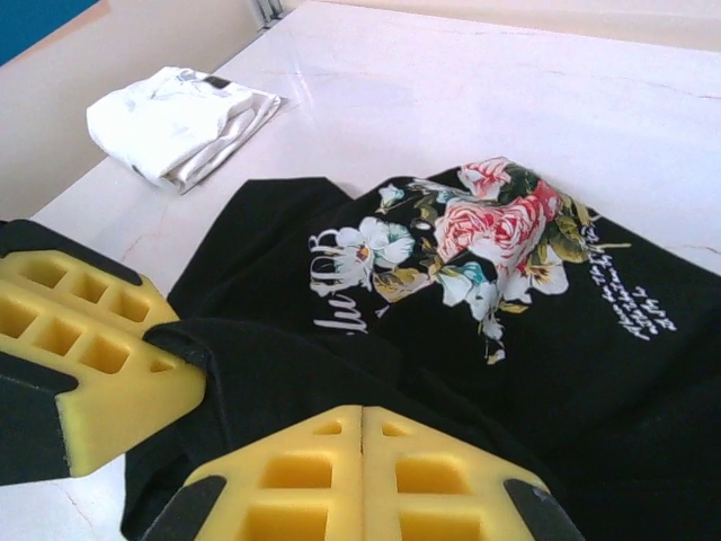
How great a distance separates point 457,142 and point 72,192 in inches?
19.31

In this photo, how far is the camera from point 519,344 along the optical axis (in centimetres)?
27.7

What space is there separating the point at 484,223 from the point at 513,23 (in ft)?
1.137

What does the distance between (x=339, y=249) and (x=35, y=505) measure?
0.296m

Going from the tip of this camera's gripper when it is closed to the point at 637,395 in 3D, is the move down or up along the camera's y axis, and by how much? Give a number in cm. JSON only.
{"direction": "down", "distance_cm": 3.5}

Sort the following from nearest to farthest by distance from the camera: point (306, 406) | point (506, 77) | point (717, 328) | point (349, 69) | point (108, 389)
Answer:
1. point (108, 389)
2. point (306, 406)
3. point (717, 328)
4. point (506, 77)
5. point (349, 69)

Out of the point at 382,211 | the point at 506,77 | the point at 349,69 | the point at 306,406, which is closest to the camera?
the point at 306,406

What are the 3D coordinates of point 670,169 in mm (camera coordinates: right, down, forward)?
(252, -82, 354)

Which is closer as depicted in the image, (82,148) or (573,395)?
(573,395)

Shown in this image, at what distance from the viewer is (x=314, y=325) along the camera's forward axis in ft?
1.032

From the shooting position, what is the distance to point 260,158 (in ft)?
1.657

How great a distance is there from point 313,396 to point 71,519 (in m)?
0.298

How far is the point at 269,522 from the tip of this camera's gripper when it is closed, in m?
0.037

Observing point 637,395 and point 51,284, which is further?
point 637,395

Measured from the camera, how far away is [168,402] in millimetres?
126

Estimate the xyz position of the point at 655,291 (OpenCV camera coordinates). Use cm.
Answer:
(19.2, 1.3, 28.4)

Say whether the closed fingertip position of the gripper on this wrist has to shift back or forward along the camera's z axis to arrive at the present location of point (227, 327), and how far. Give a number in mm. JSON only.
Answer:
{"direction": "forward", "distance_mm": 34}

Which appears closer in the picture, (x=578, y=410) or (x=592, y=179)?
(x=578, y=410)

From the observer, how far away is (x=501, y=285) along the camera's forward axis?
27.9 centimetres

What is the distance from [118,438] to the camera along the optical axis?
4.65 inches

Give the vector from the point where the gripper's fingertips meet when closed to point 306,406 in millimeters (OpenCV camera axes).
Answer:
(-16, 6, 37)

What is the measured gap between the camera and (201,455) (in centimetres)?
14.5

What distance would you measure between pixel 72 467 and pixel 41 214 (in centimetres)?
56.9

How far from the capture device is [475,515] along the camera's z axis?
5.8 cm

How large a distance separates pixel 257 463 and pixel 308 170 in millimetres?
428

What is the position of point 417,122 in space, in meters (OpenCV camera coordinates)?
(0.063, -0.158, 0.470)

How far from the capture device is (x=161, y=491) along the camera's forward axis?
29.7 centimetres
